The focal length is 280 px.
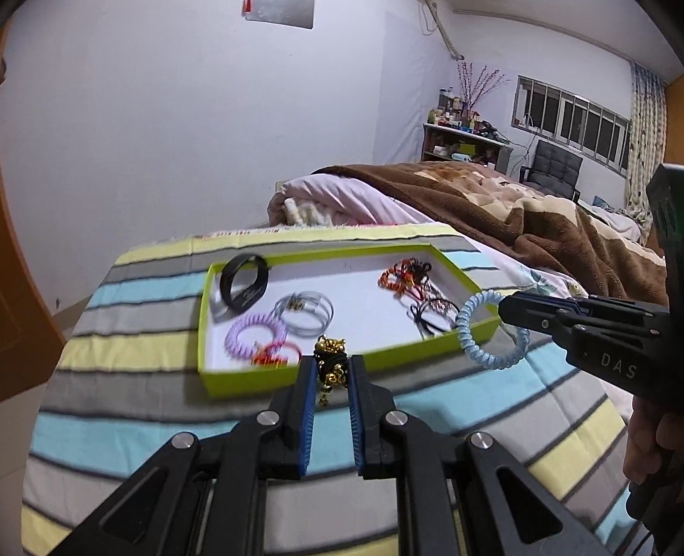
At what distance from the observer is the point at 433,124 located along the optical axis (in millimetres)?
2126

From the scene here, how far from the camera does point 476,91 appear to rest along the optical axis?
1.98 meters

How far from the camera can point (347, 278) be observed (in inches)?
13.10

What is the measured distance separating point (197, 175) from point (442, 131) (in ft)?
6.93

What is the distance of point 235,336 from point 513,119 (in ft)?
9.21

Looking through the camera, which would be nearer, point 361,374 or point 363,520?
point 361,374

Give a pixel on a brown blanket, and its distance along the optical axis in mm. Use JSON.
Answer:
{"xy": [516, 224], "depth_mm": 638}

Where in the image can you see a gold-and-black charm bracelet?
(331, 370)

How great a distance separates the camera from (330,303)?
11.51 inches

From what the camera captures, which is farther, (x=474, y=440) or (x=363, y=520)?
(x=363, y=520)

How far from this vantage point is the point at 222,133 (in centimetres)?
105.0

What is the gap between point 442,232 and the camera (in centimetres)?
47.5

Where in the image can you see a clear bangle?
[305, 313]

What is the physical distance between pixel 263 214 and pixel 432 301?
1.30 metres

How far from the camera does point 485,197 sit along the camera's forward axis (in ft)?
2.58

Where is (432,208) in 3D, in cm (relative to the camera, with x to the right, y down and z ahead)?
(22.7, -17.6, 66.7)

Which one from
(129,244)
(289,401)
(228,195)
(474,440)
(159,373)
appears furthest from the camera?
(228,195)

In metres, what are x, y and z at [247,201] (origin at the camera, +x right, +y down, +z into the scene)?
(-0.474, -0.390, 1.322)

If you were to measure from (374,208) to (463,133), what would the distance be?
77.86 inches

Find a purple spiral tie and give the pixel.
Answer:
(255, 336)

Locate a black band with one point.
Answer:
(243, 282)

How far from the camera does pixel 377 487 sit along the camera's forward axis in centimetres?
14.3
